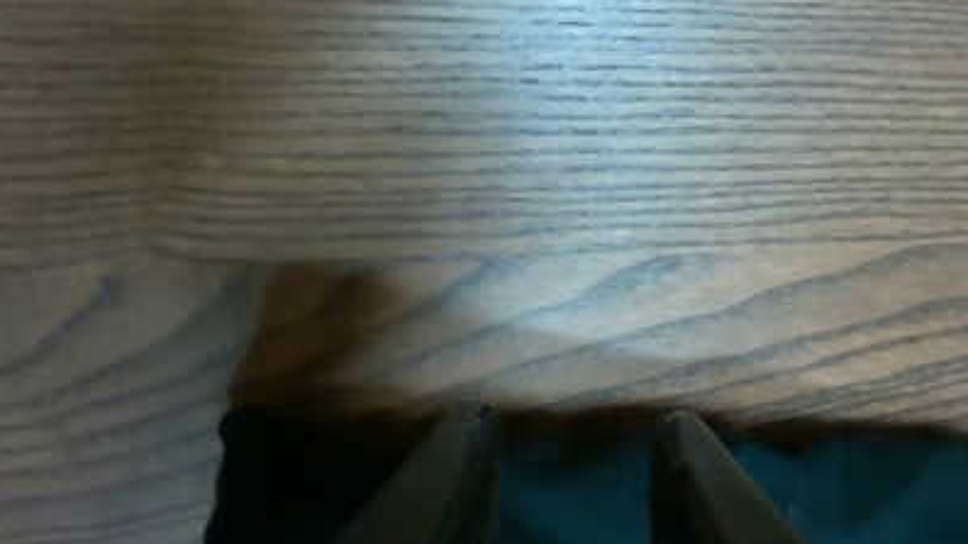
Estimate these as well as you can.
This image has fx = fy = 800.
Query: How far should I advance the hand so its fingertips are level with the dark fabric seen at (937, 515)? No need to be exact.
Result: 11 cm
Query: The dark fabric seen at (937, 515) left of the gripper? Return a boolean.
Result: false
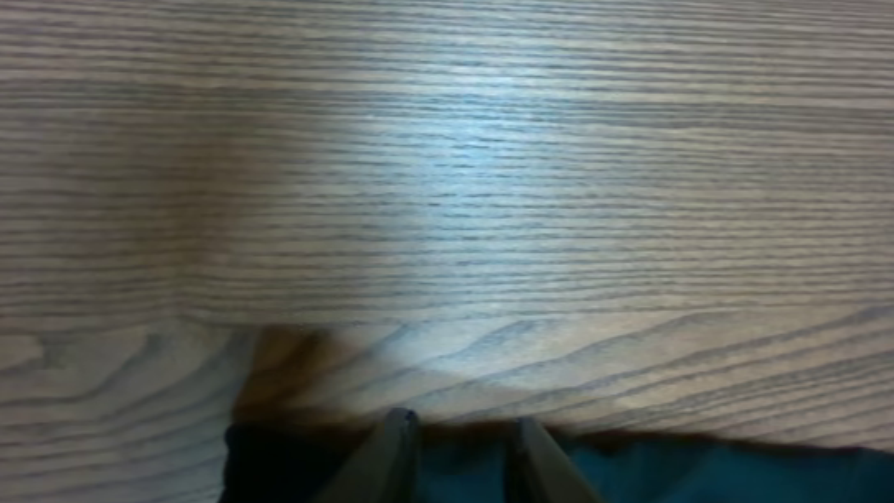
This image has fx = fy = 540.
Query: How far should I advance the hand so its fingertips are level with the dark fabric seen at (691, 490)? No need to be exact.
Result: 11 cm
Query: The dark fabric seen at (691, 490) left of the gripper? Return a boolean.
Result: false
